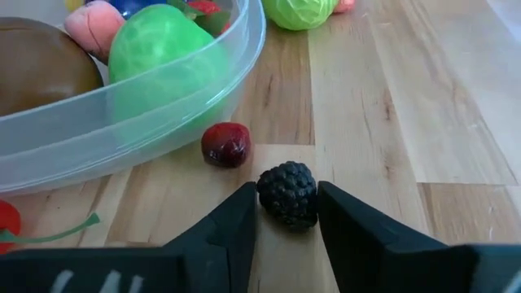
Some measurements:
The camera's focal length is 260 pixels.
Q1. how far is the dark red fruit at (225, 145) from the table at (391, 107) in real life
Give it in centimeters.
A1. They're about 9.1 cm apart.

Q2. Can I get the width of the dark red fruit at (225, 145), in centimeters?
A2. Maybe 2.2 cm.

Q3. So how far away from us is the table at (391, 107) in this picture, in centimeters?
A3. About 14.1 cm.

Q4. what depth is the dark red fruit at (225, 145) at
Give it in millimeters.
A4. 114 mm.

